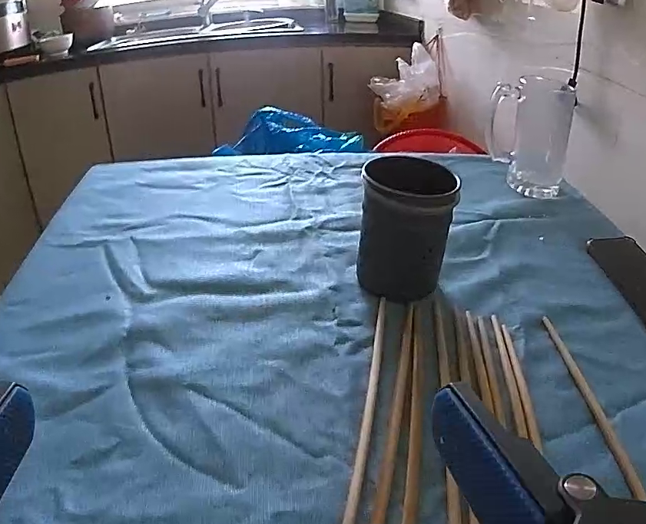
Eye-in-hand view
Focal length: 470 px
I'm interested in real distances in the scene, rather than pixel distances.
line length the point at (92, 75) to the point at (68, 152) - 1.0 feet
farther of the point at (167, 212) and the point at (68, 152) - the point at (68, 152)
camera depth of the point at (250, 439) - 0.9 feet
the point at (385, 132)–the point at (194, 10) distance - 3.6 feet
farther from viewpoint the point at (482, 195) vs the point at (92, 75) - the point at (92, 75)
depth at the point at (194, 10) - 5.8 feet
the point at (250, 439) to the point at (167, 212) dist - 1.1 feet
